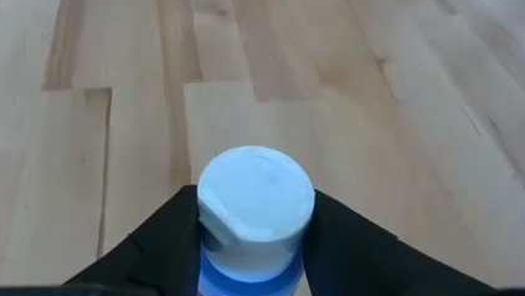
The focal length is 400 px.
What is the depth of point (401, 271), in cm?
6.3
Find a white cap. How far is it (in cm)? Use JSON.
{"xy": [255, 184], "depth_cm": 9.3}
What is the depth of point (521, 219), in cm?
20.3
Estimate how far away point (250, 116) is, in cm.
24.0
